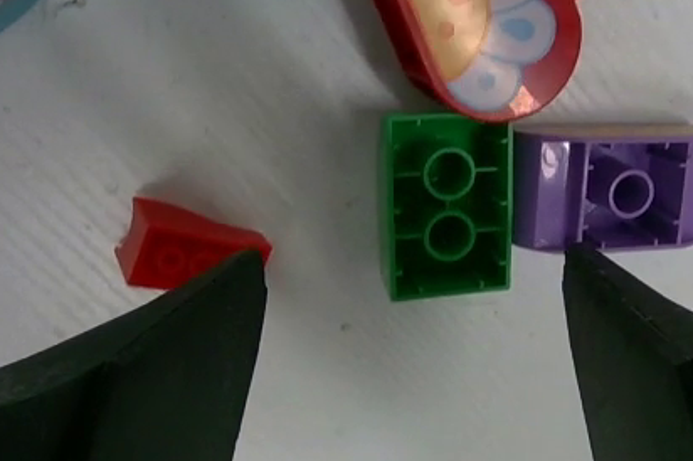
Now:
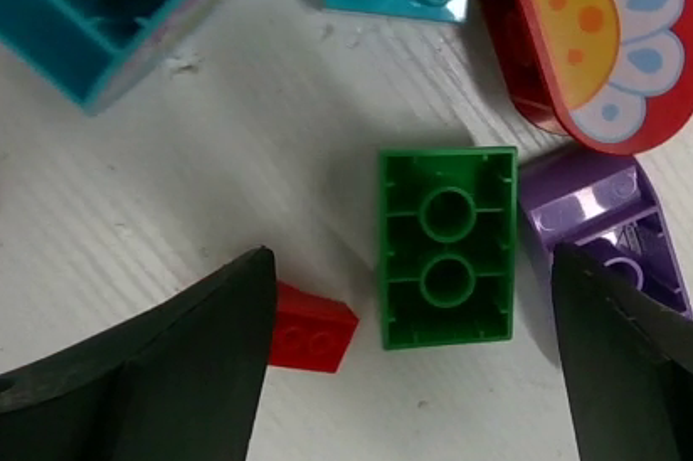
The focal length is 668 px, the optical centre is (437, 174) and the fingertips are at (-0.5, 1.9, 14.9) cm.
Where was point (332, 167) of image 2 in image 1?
[234, 98]
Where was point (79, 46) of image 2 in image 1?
out of view
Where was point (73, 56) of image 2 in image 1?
out of view
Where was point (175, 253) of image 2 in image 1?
[82, 190]
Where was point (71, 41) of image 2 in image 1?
out of view
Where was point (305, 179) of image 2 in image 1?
[207, 111]
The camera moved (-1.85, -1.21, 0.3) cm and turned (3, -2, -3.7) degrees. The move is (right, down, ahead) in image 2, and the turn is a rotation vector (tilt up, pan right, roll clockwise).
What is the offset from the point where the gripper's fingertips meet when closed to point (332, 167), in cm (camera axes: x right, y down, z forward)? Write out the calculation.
Match in image 1: (234, 98)
Lens distortion: small
Without the rotation = (234, 98) rotated by (-3, 2, 3.7) degrees = (264, 122)
Parallax in x = 264 - 332 = -68 px
Pixels from centre = 264 - 437 = -173 px
Depth = (focal length * move right - pixels from centre * move ahead) / parallax = (668 * (-1.85) - (-173) * 0.3) / (-68) = (-1235.8 - (-51.9)) / (-68) = -1183.9 / (-68) = 17.4 cm
Right of the camera = (x - centre x) * depth / focal length = (332 - 437) * 17.4 / 668 = -2.7 cm
Down from the camera = (y - centre y) * depth / focal length = (167 - 174) * 17.4 / 668 = -0.2 cm
Offset = (right, down, depth) - fingertips = (-2.7, -0.2, 17.4) - (-0.5, 1.9, 14.9) = (-2.2, -2.1, 2.5) cm
If I closed now, would that point be between the fingertips? no
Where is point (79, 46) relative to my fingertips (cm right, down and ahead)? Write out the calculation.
Match in image 1: out of view, so can't triangulate
Depth: about 13.0 cm
Right of the camera = (x - centre x) * depth / focal length = (79 - 437) * 13.0 / 668 = -7.0 cm
Down from the camera = (y - centre y) * depth / focal length = (46 - 174) * 13.0 / 668 = -2.5 cm
Offset = (right, down, depth) - fingertips = (-7.0, -2.5, 13.0) - (-0.5, 1.9, 14.9) = (-6.5, -4.4, -1.9) cm
If I closed now, would that point be between the fingertips? no
